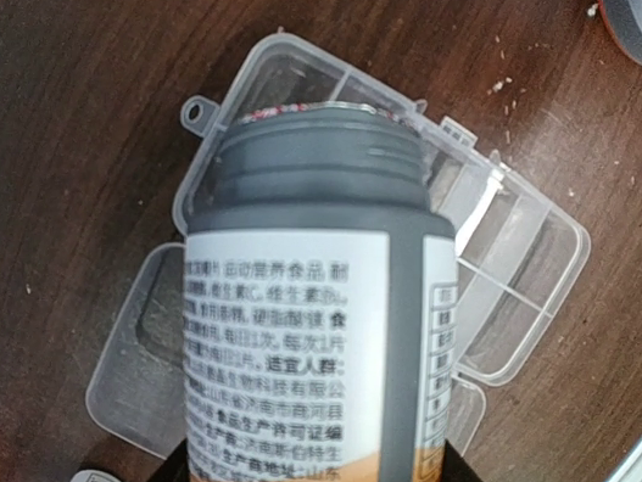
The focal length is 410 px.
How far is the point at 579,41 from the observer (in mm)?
125

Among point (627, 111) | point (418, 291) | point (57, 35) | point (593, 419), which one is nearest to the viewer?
point (418, 291)

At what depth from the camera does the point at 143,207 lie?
0.414ft

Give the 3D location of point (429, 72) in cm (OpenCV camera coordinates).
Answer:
(3.6, -5.5, 12.5)

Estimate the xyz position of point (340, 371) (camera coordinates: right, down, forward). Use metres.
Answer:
(0.003, 0.018, 0.054)

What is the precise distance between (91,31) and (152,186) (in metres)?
0.060

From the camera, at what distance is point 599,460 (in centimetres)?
17.3

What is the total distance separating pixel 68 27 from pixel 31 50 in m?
0.017

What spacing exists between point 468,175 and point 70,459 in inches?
8.11

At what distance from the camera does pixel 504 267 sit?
140mm

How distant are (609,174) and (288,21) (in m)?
0.136

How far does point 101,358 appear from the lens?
0.448 feet

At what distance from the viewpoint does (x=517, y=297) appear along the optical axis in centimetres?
14.3

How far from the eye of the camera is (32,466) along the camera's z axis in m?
0.146

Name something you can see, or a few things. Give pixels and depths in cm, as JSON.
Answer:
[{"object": "lid", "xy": [138, 357], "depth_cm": 13.7}, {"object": "uncapped grey bottle", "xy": [314, 308], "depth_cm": 5.4}]

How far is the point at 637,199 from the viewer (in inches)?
5.54

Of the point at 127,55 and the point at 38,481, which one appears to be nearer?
the point at 127,55

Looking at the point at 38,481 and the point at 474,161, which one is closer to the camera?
the point at 474,161
